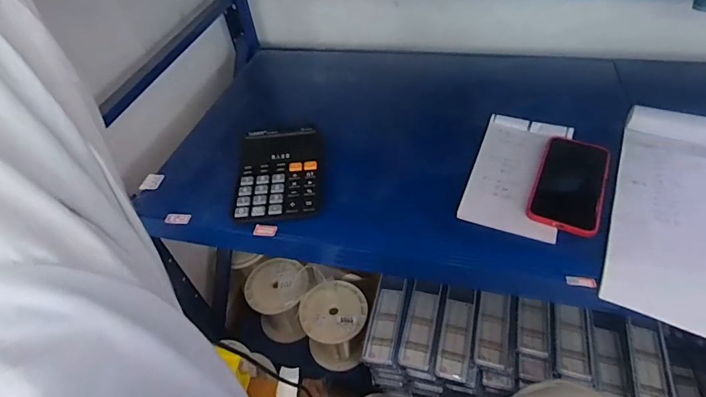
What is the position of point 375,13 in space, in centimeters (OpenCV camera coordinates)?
(4.9, -39.7, 86.7)

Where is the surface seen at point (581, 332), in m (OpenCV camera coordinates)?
(0.414, 0.241, 0.729)

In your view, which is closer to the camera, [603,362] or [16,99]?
[16,99]

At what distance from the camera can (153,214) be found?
559 millimetres

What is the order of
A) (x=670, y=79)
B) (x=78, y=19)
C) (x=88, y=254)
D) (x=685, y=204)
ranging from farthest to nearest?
(x=670, y=79) > (x=78, y=19) > (x=685, y=204) > (x=88, y=254)

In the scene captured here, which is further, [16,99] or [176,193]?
[176,193]

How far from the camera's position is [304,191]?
0.545 metres

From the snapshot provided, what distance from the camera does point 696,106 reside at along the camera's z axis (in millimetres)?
614

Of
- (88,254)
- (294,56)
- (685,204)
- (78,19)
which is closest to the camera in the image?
(88,254)

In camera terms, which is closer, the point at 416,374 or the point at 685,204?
the point at 685,204

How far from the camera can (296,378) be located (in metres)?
0.597

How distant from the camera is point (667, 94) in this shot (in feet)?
2.110

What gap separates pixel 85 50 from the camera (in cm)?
56.5

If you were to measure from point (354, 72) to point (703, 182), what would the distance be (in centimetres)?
53.6

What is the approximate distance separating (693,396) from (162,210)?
3.450ft

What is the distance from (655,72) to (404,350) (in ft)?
2.106

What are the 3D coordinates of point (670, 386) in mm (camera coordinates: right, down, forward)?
(529, 314, 673)

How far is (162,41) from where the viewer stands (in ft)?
2.331

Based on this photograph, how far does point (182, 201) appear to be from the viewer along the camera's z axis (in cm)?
57.2

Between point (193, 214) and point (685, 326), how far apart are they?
582 millimetres

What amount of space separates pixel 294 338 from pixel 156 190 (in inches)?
21.19

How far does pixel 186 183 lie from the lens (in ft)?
1.989

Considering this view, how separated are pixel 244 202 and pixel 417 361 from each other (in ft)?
1.372
